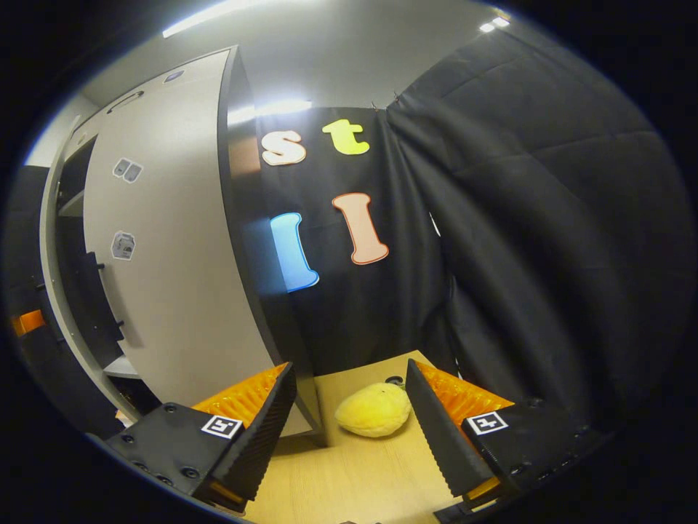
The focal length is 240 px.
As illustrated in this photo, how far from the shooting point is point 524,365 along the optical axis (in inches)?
20.44

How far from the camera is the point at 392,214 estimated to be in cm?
92.4

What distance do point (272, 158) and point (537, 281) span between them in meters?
1.041

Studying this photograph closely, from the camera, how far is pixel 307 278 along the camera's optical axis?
75.5 cm

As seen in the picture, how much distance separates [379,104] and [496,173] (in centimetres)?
90.2

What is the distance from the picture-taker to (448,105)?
62.4 centimetres

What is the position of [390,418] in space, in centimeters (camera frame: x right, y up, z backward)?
(9.3, -39.3, -40.3)

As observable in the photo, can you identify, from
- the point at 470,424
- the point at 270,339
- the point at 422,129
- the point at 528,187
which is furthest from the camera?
the point at 422,129

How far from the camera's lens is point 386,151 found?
3.154 ft

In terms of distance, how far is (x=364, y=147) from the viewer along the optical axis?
0.934m

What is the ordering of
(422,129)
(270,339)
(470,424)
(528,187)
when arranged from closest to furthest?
(470,424)
(270,339)
(528,187)
(422,129)

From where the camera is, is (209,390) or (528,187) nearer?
(209,390)

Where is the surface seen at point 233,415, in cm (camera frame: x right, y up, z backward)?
(-5.2, -7.8, -7.3)

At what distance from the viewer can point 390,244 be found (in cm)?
90.3

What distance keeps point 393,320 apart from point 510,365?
0.505 meters

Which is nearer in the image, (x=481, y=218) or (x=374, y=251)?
(x=481, y=218)

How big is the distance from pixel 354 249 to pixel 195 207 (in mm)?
630

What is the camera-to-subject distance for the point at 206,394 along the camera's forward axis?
24.9 cm

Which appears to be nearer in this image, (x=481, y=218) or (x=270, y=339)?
(x=270, y=339)

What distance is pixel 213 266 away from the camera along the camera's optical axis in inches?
10.20

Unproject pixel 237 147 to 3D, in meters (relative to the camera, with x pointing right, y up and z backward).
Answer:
(-0.182, 0.214, -0.306)

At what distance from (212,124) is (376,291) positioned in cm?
77.8

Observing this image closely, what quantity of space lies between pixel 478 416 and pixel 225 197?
331 millimetres
